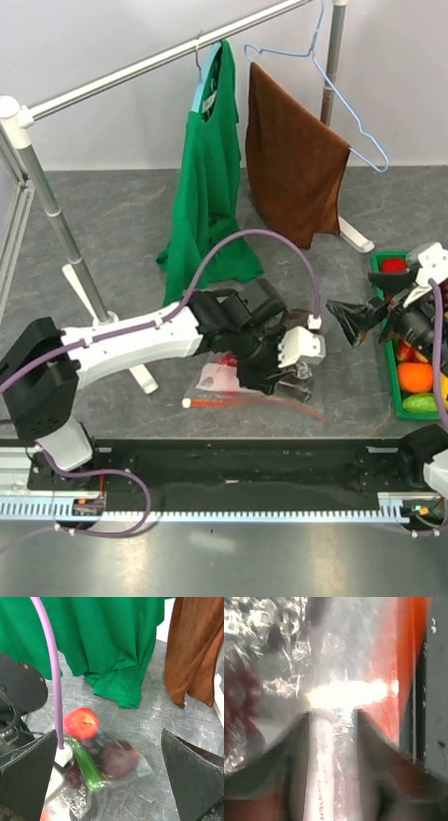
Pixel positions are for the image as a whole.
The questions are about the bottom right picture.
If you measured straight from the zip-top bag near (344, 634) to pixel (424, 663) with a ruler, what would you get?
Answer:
roughly 6.6 cm
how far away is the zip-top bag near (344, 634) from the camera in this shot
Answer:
roughly 23.1 cm
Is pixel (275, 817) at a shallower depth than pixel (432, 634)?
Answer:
yes
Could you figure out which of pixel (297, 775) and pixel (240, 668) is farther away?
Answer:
pixel (240, 668)
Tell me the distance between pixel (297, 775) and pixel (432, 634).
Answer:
roughly 18.0 cm
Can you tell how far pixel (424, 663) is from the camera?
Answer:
roughly 25.0 cm
